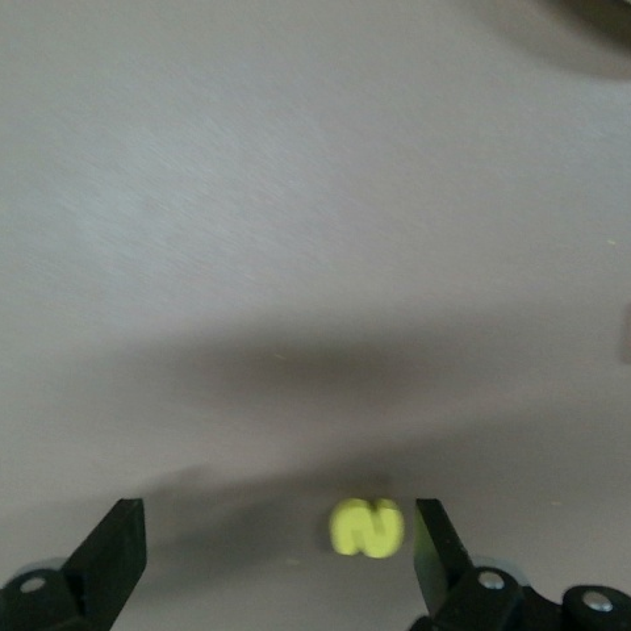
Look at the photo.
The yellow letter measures 1.9 cm across.
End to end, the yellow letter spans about 2.6 cm.
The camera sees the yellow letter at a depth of 18.4 cm.
